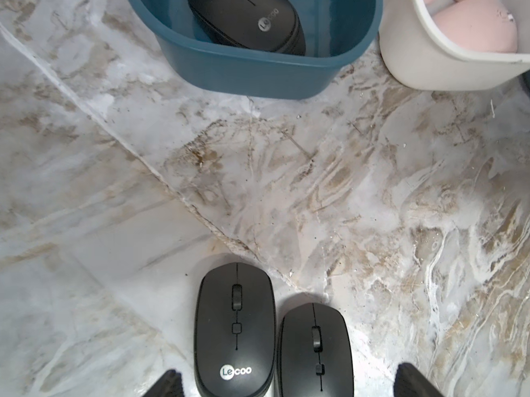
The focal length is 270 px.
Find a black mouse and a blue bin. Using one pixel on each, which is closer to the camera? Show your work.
Black mouse: pixel (236, 299), depth ~ 18.8 cm
Blue bin: pixel (338, 3), depth ~ 22.8 cm
Compare the depths: 18.8 < 22.8
Answer: black mouse
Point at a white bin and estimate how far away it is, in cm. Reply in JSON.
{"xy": [429, 64], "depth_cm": 21.1}
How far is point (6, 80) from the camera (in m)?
0.188
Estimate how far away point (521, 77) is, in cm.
28.3
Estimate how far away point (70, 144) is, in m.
0.194
